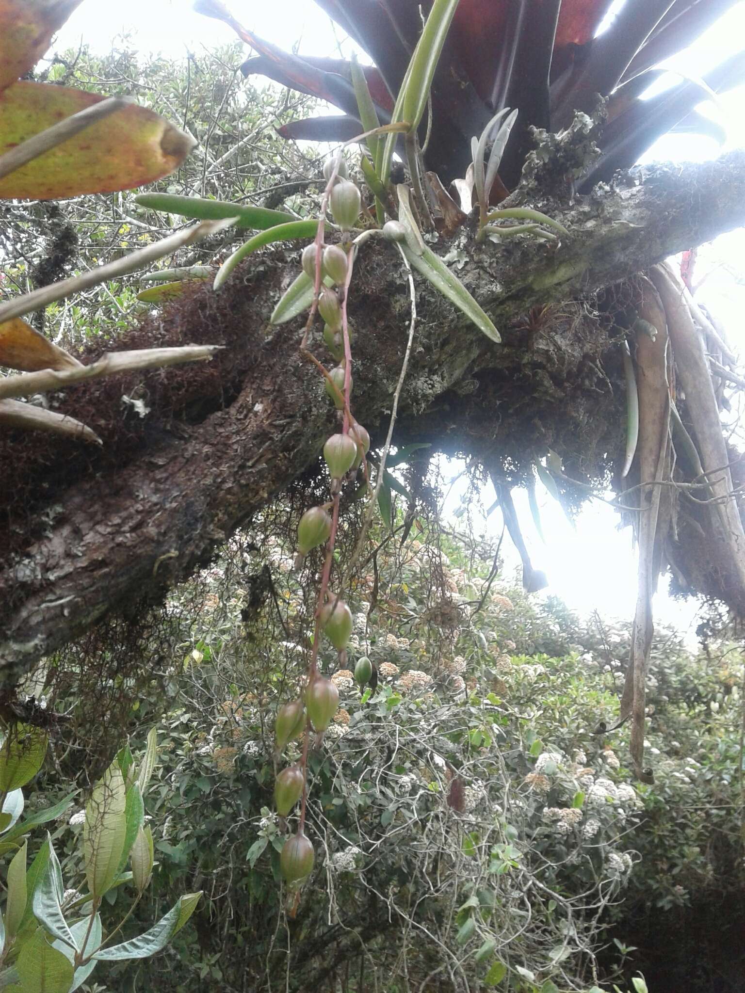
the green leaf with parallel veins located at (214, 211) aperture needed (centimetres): 0.9
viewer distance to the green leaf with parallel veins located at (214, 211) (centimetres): 37.9
